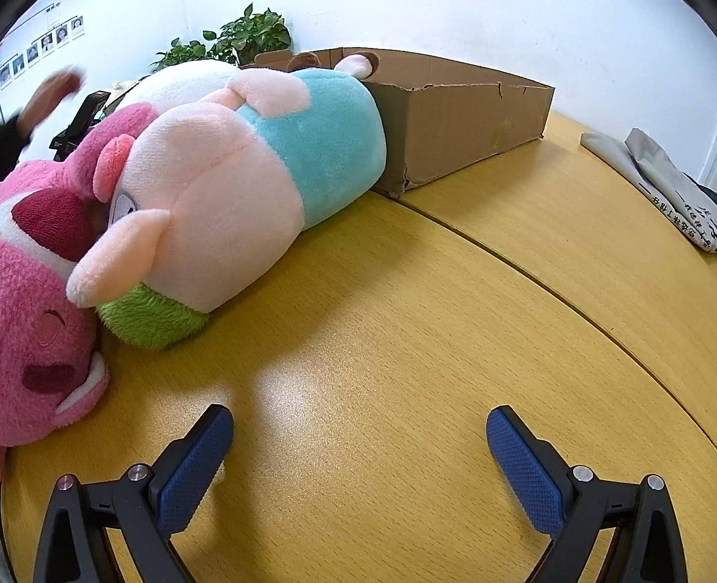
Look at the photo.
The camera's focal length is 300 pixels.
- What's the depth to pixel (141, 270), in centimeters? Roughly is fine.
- Roughly 9 cm.
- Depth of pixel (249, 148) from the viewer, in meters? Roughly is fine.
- About 0.11 m.
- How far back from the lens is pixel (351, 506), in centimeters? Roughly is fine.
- 9 cm or so.
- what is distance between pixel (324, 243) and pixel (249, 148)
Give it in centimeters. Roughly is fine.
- Roughly 8 cm.
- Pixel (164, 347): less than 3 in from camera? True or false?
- False
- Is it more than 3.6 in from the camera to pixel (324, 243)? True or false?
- True
